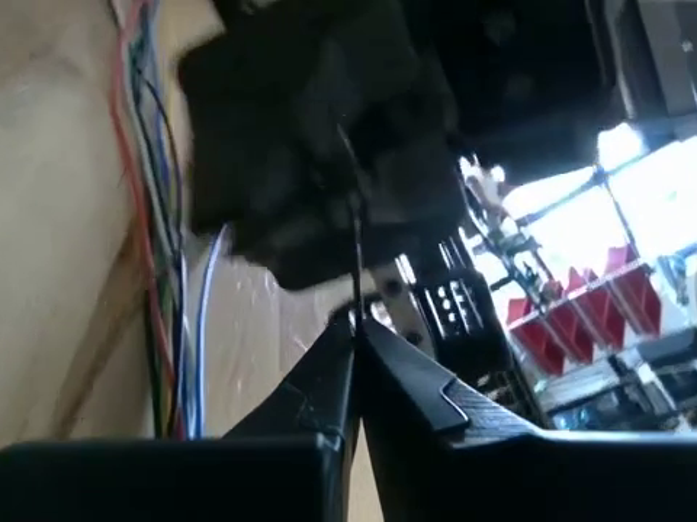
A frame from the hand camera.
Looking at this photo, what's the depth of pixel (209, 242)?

around 21.8 centimeters

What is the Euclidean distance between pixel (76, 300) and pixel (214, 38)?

around 9.1 centimeters

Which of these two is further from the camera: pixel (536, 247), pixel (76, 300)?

pixel (536, 247)

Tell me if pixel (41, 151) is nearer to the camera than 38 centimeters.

yes

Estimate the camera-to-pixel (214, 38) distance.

around 11.8 centimeters

